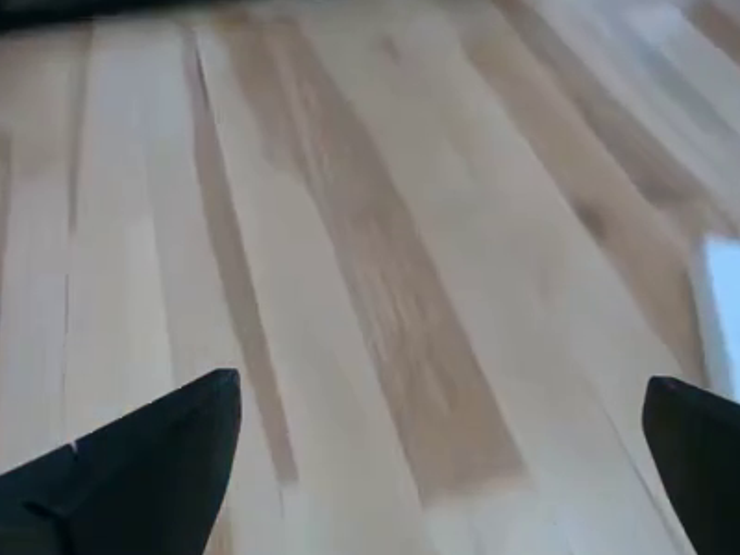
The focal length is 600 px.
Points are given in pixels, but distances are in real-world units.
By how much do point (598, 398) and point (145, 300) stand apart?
8.62 inches

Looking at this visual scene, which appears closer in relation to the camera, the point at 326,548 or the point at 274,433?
the point at 326,548

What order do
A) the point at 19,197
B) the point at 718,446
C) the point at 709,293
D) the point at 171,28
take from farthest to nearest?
the point at 171,28
the point at 19,197
the point at 709,293
the point at 718,446

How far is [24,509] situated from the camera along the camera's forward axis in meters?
0.059

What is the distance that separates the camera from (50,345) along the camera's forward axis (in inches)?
11.18

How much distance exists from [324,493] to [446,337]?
0.296 feet

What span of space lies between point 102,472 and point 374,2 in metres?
0.461

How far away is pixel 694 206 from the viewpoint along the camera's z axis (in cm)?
33.1

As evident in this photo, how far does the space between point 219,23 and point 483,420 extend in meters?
0.353

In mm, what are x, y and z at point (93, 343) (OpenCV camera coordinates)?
(-129, 31, 284)

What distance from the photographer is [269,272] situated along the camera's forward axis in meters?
0.308

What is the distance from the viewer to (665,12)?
0.454 metres

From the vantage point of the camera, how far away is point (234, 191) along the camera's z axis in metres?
0.344

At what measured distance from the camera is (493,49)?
0.426 m

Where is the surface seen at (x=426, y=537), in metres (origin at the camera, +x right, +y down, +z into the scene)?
(0.022, 0.100, 0.228)

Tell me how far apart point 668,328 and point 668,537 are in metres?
0.100

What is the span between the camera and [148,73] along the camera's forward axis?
414 mm

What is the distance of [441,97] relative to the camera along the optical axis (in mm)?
393

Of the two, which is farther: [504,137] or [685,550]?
[504,137]

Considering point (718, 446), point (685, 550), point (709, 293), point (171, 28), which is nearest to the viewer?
point (718, 446)

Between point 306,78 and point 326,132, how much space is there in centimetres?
5.8

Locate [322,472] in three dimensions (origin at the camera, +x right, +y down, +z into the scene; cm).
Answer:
(-1.9, 8.0, 24.4)

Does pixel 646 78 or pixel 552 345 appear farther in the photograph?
pixel 646 78
